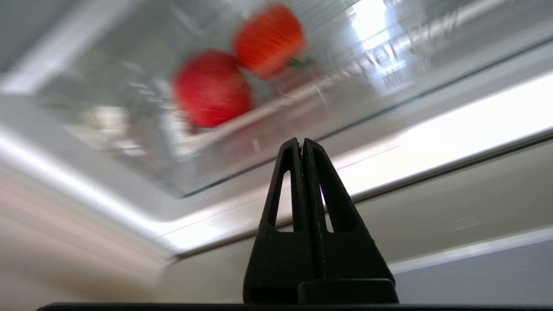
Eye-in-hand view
Please tell me whether the spot at [412, 210] or the spot at [481, 225] is farther from the camera.
=> the spot at [412, 210]
How far away does the spot at [441, 204] sit from the point where this was shot? Report lengths in centimetres. Roughly is fine.
=> 22 centimeters
Distance of the spot at [502, 195] from camera < 50 centimeters?
=> yes
What is the distance between the camera and the spot at [502, 182]? Report lengths in centimetres. Roughly is fine.
=> 21 centimeters
Guess how far the spot at [492, 187] is from the lens. Report lengths in centimetres. Roughly is fine.
=> 21 centimeters
So how far away from us is the spot at [421, 216] in this picture? Report lengths in centimetres. Roughly is fine.
=> 22 centimeters
What's the straight distance from the spot at [481, 225] over to the spot at [502, 182]? Report lengths in centimetres. Roughly is fine.
=> 4 centimeters
How far apart are the spot at [502, 195] and the spot at [441, 204] in real space, point to point? Report lengths in centimetres. Roughly is fine.
=> 4 centimeters
